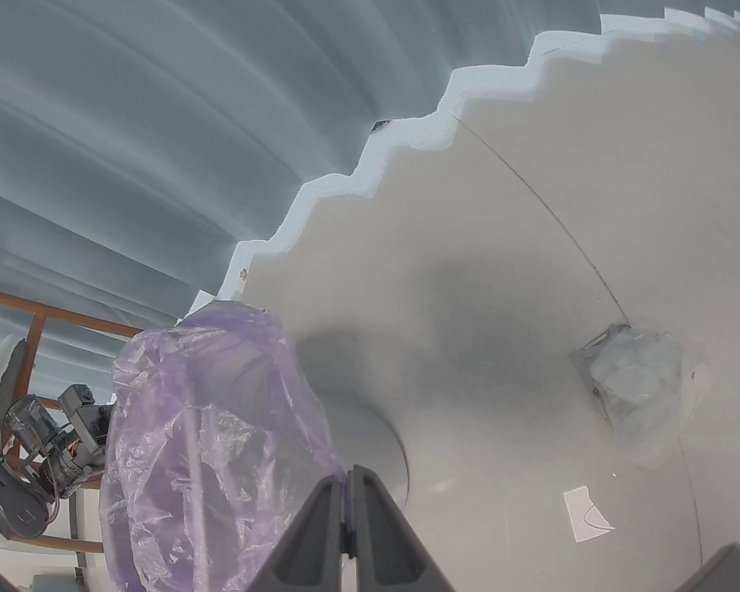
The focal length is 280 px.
<question>How far away does the surface at (310, 113) sit from the point where this was shot in m? Digits only.</question>
<answer>0.394</answer>
<question>Estimate depth: the surface at (460, 132). Report lengths in m. Digits only.</question>
<answer>0.430</answer>
<question>Which of the surface at (382, 377) or the surface at (474, 433) is the shorter distance from the camera?</question>
<answer>surface at (474, 433)</answer>
<question>hey which is further back, the surface at (479, 525) or the surface at (542, 308)</question>
<answer>surface at (542, 308)</answer>
<question>Estimate depth: the surface at (510, 368). Report lengths in m. Digits only.</question>
<answer>0.251</answer>
<question>Please estimate how far the surface at (510, 368) lies from the surface at (542, 308). Report lengths in m. Digits only.</question>
<answer>0.070</answer>
<question>how far the surface at (474, 433) from the surface at (479, 525)
Report lengths in m. Digits only.</question>
<answer>0.091</answer>
